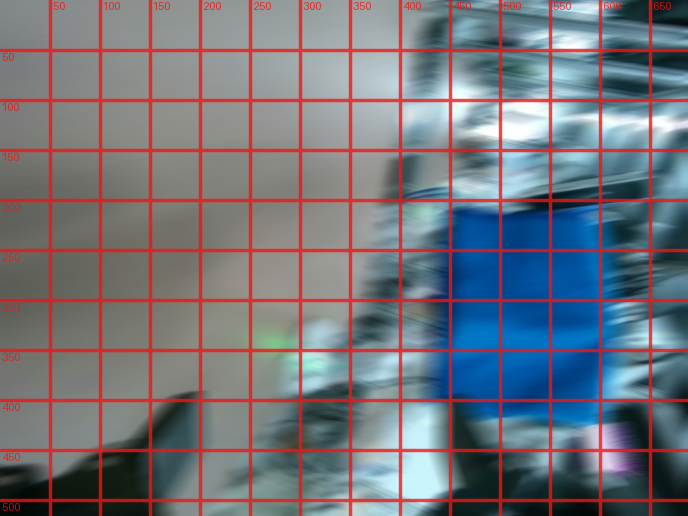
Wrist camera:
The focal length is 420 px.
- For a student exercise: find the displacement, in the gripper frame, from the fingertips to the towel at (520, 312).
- The towel at (520, 312) is 11.8cm to the right, 2.3cm up and 9.7cm forward.
